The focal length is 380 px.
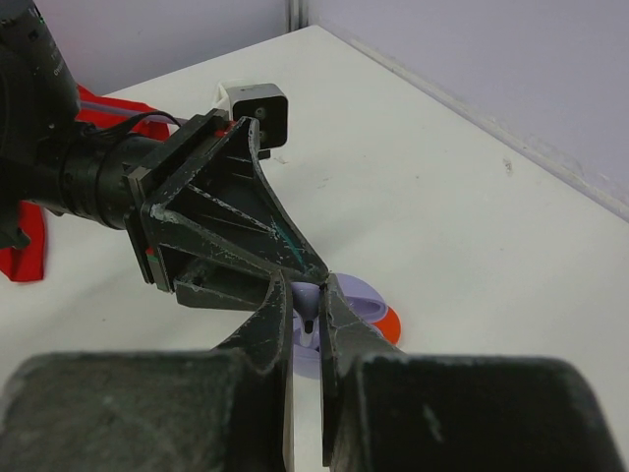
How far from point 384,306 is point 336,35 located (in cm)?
64.1

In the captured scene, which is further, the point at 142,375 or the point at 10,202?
the point at 10,202

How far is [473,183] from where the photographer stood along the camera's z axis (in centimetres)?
47.3

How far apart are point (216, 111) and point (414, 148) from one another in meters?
0.341

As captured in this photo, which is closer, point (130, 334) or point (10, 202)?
point (10, 202)

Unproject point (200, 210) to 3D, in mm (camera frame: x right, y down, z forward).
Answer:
(-55, -13, 183)

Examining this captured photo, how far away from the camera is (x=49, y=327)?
1.125 feet

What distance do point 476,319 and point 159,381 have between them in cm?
37.7

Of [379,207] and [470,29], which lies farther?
[470,29]

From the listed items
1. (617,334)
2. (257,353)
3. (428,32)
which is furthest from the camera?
(428,32)

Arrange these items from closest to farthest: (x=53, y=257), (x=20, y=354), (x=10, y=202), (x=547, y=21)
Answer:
1. (x=10, y=202)
2. (x=20, y=354)
3. (x=53, y=257)
4. (x=547, y=21)

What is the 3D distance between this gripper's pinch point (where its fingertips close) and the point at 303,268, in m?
0.022

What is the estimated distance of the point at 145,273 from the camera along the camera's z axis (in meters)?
0.198

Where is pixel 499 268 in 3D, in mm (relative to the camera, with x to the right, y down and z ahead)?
(194, 33, 399)

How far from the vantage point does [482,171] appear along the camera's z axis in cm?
48.7

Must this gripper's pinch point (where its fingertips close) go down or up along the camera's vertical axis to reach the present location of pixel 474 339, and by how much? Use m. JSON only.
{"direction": "down", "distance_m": 0.078}

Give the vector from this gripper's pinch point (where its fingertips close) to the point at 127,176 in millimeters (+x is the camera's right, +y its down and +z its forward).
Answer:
(-80, -44, 18)

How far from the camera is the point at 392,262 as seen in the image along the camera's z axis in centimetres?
40.0

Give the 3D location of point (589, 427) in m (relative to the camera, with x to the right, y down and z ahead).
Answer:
(0.022, 0.015, 0.031)

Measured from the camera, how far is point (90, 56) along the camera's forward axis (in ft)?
1.823

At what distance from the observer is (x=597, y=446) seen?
30 millimetres

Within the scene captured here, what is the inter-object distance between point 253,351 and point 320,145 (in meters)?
0.454

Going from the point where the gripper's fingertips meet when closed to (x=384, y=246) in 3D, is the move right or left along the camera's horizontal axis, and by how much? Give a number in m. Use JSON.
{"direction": "right", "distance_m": 0.077}

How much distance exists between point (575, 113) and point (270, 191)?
0.420 meters

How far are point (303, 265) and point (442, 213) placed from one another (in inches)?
12.29

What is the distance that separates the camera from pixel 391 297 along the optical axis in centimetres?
37.5

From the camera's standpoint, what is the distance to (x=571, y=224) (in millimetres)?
439
